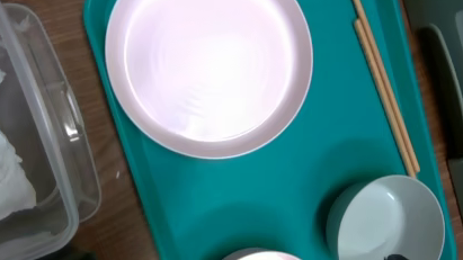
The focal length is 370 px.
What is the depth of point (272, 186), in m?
0.365
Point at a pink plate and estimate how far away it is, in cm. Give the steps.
Pixel: (208, 46)
Opposite edges: (106, 53), (311, 53)
Apparent span = 311 - 106 = 205 px
Physical span ~ 18.9 cm
Depth = focal length * physical span / apparent span = 370 * 18.9 / 205 = 34.1 cm
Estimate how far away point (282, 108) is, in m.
0.360
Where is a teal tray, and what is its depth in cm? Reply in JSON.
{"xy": [251, 200], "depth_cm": 36.1}
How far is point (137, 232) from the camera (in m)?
0.337
